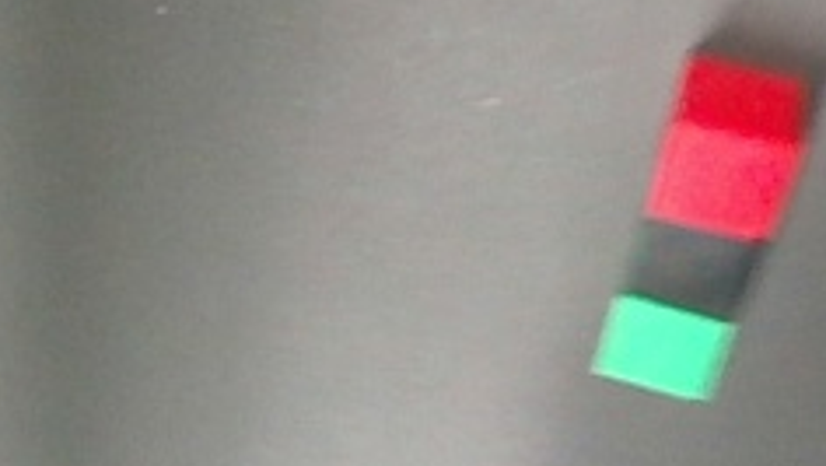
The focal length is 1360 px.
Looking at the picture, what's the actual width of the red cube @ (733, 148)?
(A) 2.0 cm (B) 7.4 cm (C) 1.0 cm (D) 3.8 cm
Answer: D
